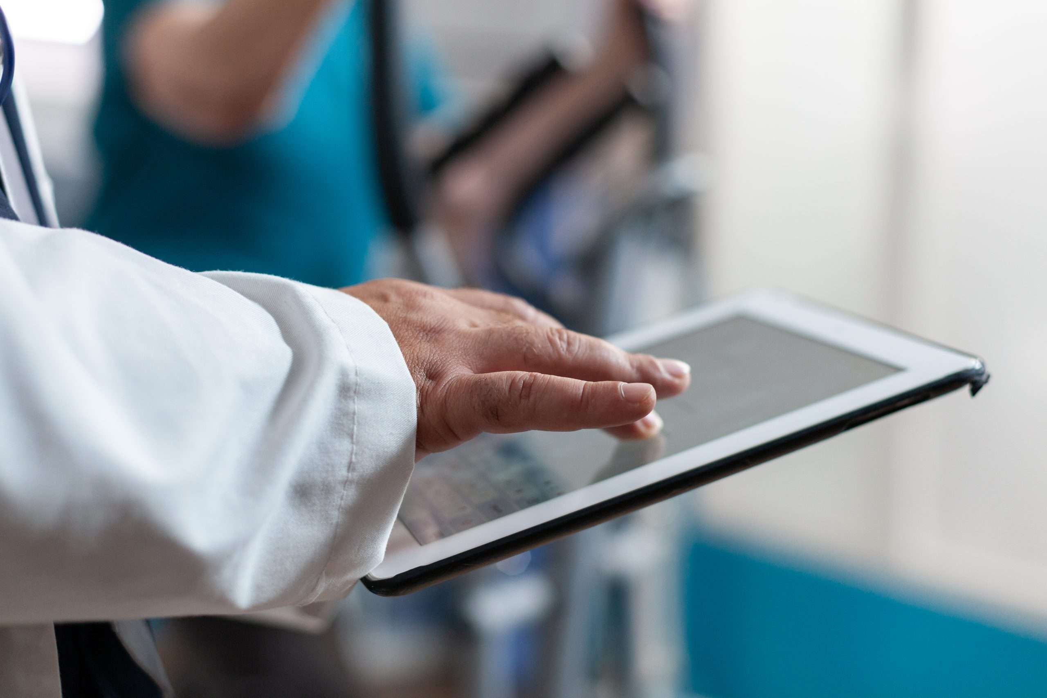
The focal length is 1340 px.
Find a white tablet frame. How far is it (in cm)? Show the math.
Pixel: (775, 428)
Edges: (369, 575), (971, 357)
Size in the image = sqrt((971 - 369)^2 + (575 - 357)^2) = 640 px
Real size: about 22.5 cm
Distance from the camera = focal length * real size / size in the image = 1340 * 22.5 / 640 = 47.1 cm
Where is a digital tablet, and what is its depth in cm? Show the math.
Pixel: (703, 438)
Edges: (363, 580), (967, 354)
Size in the image = sqrt((967 - 363)^2 + (580 - 354)^2) = 645 px
Real size: about 22.8 cm
Distance from the camera = focal length * real size / size in the image = 1340 * 22.8 / 645 = 47.4 cm
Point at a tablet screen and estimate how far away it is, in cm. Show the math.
Pixel: (693, 420)
Edges: (400, 516), (890, 365)
Size in the image = sqrt((890 - 400)^2 + (516 - 365)^2) = 513 px
Real size: about 18.8 cm
Distance from the camera = focal length * real size / size in the image = 1340 * 18.8 / 513 = 49.1 cm
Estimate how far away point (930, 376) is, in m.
0.470
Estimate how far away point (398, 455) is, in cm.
41.0
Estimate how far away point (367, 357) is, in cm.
40.6
